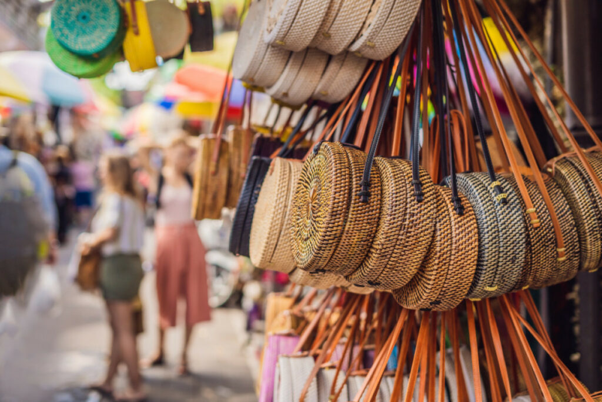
the white woven bag at <340, 77> z distance from camera ... 1.5m
the green woven bag at <77, 60> z distance from camera ... 1.7m
the spot at <531, 259> z distance from camera ... 1.2m
the woman with blonde hair at <176, 246> z distance from camera ... 4.0m
the spot at <578, 83> z distance from camera ... 1.7m
the spot at <117, 29> z distance from camera ... 1.6m
distance camera to the spot at <191, 73> ... 4.2m
distance between the green woven bag at <77, 60> and the white woven bag at <340, 77> ... 0.7m
